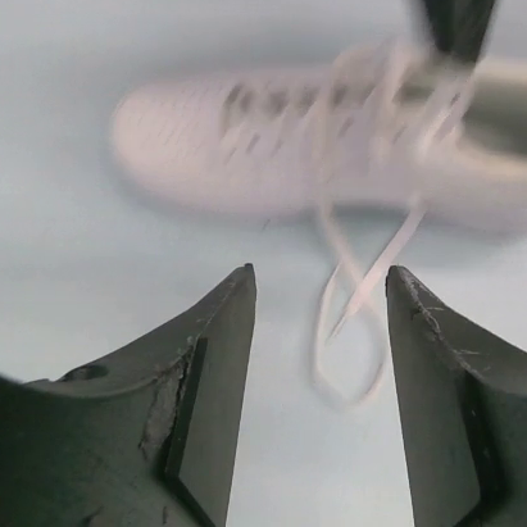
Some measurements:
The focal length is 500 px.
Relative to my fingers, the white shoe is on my right.
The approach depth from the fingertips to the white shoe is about 9.5 centimetres.
